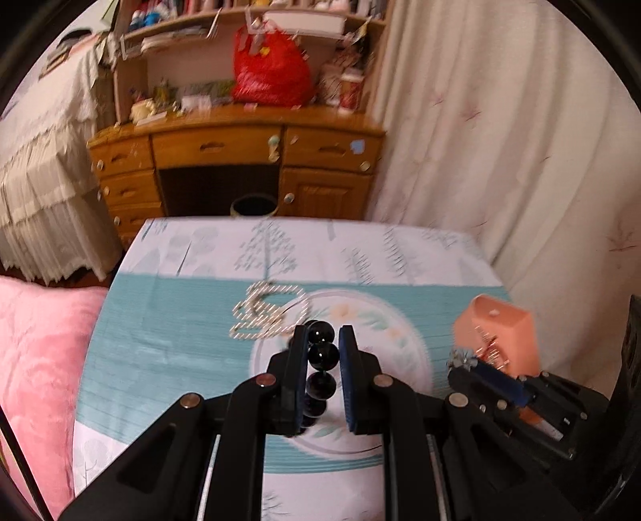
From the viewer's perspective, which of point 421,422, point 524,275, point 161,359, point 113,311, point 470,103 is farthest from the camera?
point 470,103

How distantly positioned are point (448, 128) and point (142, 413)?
2.354 feet

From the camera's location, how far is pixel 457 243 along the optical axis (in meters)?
0.445

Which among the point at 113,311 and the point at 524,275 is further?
the point at 524,275

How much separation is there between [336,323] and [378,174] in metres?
0.724

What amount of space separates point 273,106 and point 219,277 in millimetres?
823

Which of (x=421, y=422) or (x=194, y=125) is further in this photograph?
(x=194, y=125)

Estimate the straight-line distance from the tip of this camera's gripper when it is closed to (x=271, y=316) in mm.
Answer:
165

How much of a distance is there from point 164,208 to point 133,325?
32.60 inches

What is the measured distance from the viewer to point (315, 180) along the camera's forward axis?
865mm

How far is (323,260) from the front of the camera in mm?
360

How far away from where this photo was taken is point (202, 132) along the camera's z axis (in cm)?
67.8

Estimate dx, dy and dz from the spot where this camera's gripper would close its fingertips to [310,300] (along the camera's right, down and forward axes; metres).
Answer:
(-0.010, 0.002, 0.178)

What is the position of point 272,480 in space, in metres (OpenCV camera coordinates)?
(-0.042, 0.192, 0.163)

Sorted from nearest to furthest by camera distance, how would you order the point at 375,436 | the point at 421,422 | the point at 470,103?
1. the point at 421,422
2. the point at 375,436
3. the point at 470,103

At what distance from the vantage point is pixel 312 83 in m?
0.813

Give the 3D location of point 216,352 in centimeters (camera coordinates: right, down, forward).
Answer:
(-11.2, 8.9, 24.5)

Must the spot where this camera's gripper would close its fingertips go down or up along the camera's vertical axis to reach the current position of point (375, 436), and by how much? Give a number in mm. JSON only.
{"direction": "down", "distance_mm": 132}

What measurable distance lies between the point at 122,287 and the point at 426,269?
1.554 ft

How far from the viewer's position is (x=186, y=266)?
31.7cm

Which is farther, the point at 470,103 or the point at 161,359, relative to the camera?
the point at 470,103

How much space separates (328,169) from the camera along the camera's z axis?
0.834 meters

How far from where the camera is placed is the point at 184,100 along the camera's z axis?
2.499ft

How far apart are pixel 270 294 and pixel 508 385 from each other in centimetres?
27.3

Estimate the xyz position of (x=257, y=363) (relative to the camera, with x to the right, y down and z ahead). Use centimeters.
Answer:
(-6.6, 9.8, 24.4)

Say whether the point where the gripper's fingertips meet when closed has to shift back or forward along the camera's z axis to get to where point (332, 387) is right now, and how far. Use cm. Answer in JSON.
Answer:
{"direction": "back", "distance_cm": 2.0}

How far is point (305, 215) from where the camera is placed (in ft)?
3.194
